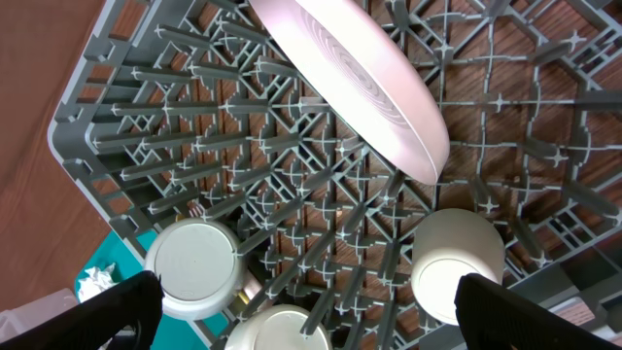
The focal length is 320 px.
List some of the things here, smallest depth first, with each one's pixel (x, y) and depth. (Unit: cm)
- white cup: [450, 245]; 23.0 cm
- white cup: [197, 266]; 33.6 cm
- gray plastic dish rack: [197, 109]; 36.4 cm
- crumpled white tissue: [98, 280]; 50.8 cm
- teal cloth: [172, 333]; 52.0 cm
- clear plastic container: [17, 318]; 52.1 cm

